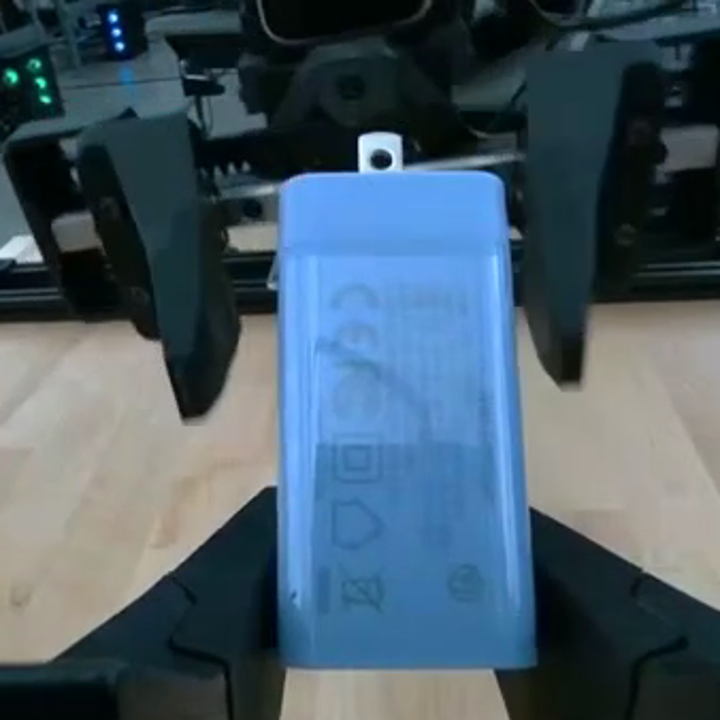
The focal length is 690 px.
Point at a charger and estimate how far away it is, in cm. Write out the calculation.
Location: (393, 405)
Edge pixels: (406, 171), (406, 667)
Size in the image = 667 - 171 = 496 px
Physical size: about 5.1 cm
Depth = focal length * physical size / size in the image = 690 * 5.1 / 496 = 7.1 cm
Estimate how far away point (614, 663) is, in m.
0.06
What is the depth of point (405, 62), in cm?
16.5
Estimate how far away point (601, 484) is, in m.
0.34
